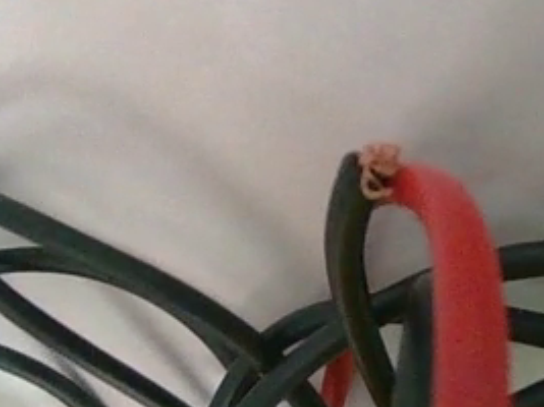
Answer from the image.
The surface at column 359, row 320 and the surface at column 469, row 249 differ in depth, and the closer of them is the surface at column 469, row 249.
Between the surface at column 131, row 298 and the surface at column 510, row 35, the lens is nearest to the surface at column 510, row 35.
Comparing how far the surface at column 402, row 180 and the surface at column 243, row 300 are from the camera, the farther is the surface at column 243, row 300.
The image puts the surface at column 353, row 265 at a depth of 3 inches.
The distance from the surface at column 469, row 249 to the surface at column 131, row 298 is 3 inches.
